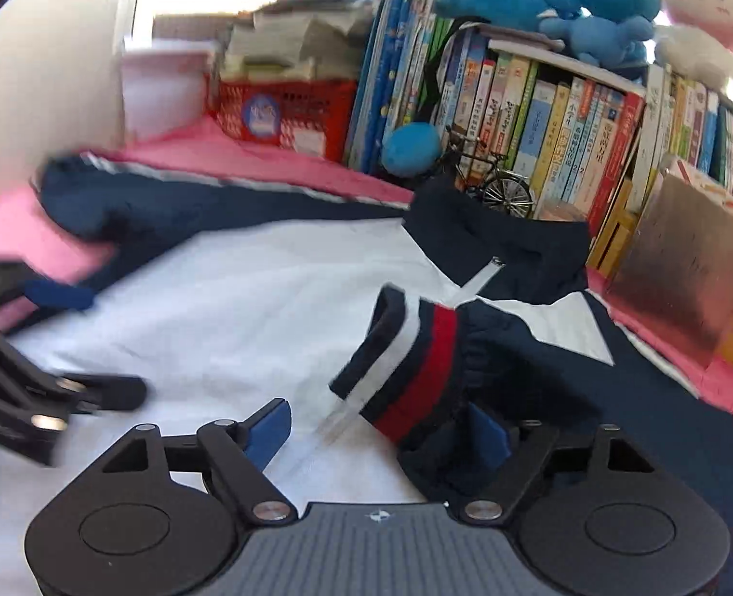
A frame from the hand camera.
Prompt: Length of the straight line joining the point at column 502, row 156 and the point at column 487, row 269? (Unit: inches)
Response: 7.9

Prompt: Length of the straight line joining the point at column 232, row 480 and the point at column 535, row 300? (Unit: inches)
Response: 9.9

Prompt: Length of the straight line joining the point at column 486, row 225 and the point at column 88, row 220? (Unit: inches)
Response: 15.9

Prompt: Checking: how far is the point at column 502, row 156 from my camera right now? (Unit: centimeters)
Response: 41.5

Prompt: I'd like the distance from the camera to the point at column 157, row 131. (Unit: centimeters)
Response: 56.5

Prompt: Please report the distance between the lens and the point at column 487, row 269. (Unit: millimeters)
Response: 307

